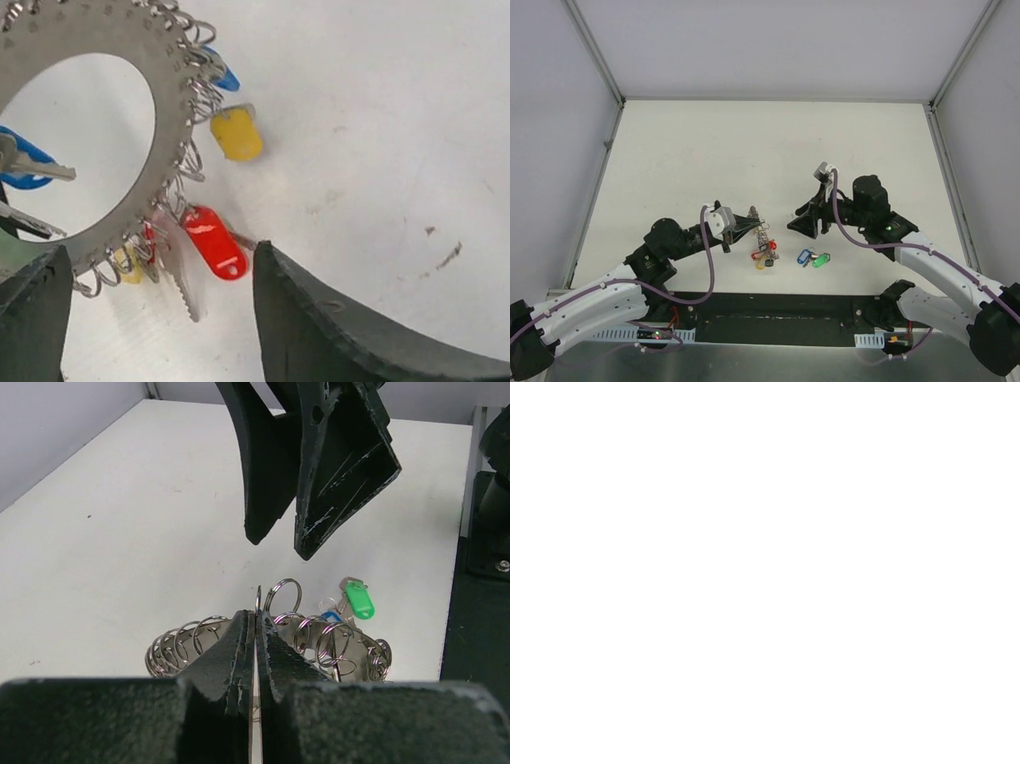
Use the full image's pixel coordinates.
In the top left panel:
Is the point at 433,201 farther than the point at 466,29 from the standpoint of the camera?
No

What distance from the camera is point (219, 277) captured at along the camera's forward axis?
312mm

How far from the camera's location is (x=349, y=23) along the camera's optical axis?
346 millimetres

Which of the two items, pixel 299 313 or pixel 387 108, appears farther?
pixel 387 108

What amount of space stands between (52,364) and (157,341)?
0.656 feet

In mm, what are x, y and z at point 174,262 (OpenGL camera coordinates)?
(-51, -45, -323)

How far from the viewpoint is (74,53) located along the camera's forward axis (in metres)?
0.174

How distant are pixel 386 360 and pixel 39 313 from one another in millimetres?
68

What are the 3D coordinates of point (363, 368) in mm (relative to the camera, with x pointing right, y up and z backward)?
(14, -23, -70)

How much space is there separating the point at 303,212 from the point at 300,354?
0.216 m

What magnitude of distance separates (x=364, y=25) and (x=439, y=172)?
0.107 meters

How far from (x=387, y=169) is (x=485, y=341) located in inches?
3.91

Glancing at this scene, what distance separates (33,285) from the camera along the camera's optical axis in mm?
101

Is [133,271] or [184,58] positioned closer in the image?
[184,58]

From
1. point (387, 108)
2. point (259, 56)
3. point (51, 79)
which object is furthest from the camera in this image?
point (51, 79)

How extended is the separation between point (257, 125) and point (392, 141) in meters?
0.082

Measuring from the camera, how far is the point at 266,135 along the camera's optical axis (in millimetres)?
335

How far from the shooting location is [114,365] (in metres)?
0.311

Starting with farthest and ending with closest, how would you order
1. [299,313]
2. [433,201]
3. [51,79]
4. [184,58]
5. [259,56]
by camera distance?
[51,79] > [259,56] > [433,201] > [184,58] > [299,313]

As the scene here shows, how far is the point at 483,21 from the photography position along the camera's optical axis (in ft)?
1.052

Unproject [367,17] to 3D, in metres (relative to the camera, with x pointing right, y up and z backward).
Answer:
(0.068, 0.109, -0.343)

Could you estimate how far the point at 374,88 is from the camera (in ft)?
1.068

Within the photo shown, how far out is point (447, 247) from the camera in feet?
0.937
